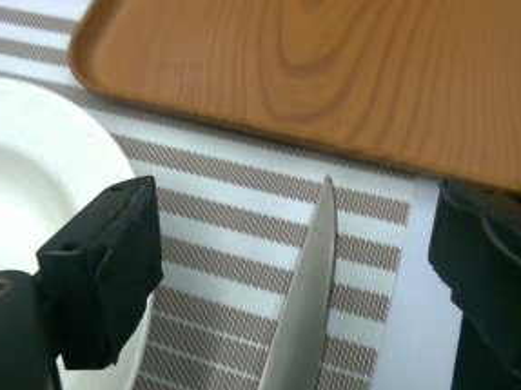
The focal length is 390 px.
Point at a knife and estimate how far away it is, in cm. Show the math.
Pixel: (293, 360)
Endpoints: (284, 305), (326, 317)
Span in pixels = sqrt((326 - 284)^2 + (317 - 305)^2) = 44 px
True span: about 1.8 cm
Depth = focal length * true span / span in pixels = 390 * 1.8 / 44 = 16.0 cm
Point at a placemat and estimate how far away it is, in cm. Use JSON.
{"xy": [238, 180], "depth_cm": 19.2}
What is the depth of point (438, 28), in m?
0.211
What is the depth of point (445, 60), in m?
0.203
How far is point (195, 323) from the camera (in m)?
0.170
